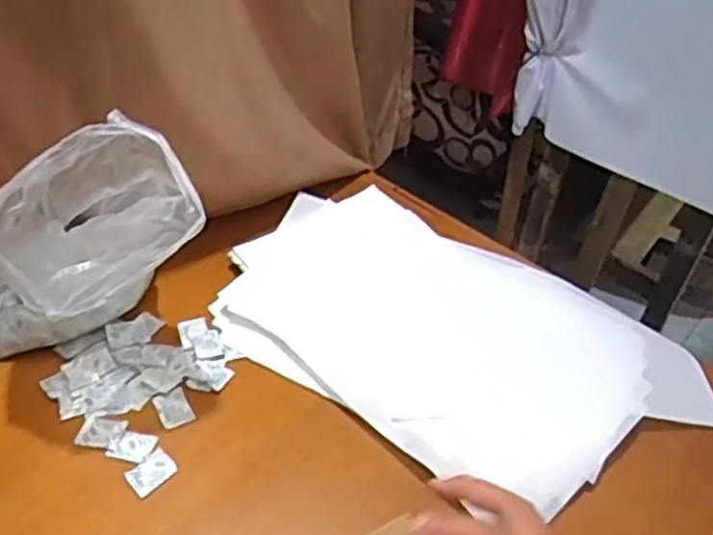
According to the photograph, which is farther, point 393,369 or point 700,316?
point 700,316

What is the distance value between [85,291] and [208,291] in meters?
0.219

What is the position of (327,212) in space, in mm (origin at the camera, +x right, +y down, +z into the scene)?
(-35, -67, 870)

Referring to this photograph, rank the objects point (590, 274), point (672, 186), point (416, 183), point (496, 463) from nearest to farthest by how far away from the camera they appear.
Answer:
point (496, 463), point (672, 186), point (590, 274), point (416, 183)

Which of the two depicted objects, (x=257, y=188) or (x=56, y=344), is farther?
(x=257, y=188)

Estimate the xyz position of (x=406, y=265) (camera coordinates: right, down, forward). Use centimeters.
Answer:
(5.6, -0.3, 81.6)

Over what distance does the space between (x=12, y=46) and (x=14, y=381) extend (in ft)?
1.008

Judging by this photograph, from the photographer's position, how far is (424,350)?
73.4 cm

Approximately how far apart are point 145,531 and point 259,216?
37.6cm

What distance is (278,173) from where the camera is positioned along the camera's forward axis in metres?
0.841

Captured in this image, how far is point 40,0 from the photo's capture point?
1.944 feet

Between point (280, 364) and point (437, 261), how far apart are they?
21.9cm

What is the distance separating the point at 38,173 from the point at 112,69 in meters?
0.147

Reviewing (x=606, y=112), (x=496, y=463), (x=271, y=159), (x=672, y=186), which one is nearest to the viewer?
(x=496, y=463)

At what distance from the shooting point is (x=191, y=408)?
681 millimetres

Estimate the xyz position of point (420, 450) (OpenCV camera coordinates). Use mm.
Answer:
(57, 164, 645)

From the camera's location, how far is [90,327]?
0.709 m

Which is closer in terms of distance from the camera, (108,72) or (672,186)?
(108,72)

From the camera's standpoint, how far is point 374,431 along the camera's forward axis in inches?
26.12

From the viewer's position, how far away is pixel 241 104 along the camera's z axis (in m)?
0.756

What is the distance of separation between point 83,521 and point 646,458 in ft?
1.682

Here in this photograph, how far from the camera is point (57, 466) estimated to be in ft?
2.063

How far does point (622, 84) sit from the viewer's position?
1446mm
